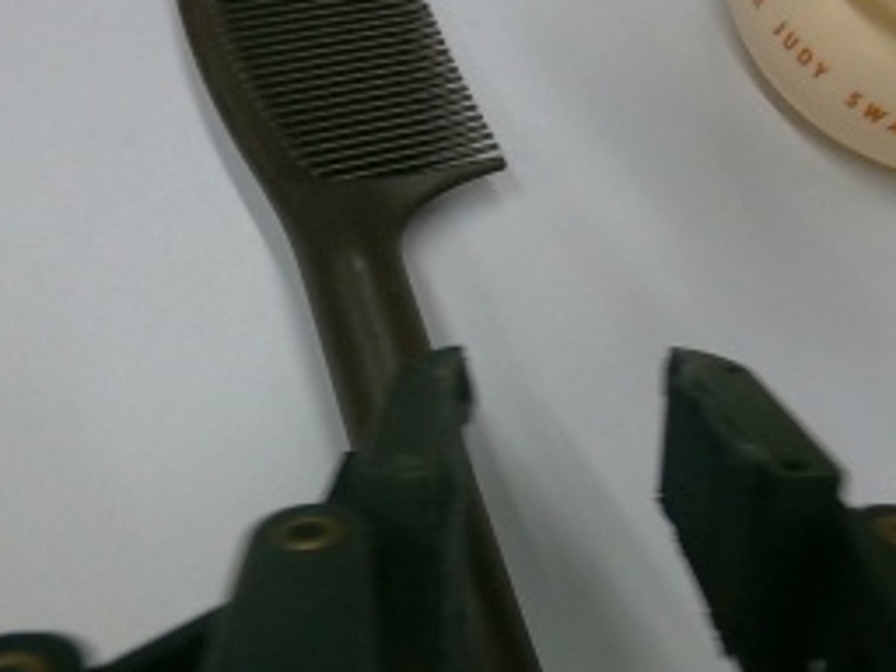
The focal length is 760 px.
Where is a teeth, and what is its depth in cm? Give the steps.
Pixel: (337, 47)
Edge pixels: (258, 97), (429, 16)
Apparent span = √((429 − 258)² + (97 − 16)²) = 189 px
True span ≈ 4.2 cm
Depth = focal length × true span ÷ apparent span = 760 × 4.2 ÷ 189 = 16.9 cm
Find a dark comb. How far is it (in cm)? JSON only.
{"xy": [351, 117], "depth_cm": 15.5}
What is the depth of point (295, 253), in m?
0.15
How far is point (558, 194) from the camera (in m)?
0.16
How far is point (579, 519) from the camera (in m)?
0.14
